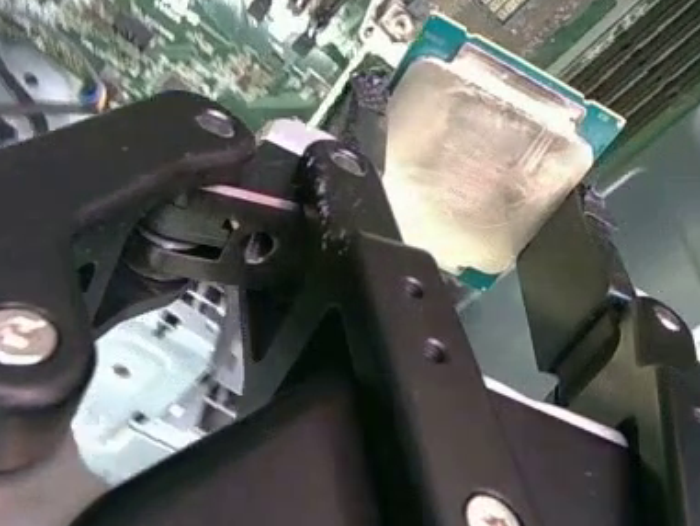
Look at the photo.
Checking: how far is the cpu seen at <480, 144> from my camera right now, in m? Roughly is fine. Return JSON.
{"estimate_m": 0.14}
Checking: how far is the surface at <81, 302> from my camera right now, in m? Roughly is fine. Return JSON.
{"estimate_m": 0.07}
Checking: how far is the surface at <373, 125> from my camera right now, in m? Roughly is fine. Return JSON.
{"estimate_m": 0.13}
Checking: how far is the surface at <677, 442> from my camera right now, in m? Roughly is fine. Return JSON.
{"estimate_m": 0.08}
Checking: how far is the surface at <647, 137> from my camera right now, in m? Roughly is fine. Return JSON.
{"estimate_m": 0.29}
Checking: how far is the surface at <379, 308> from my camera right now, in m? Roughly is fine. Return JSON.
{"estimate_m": 0.08}
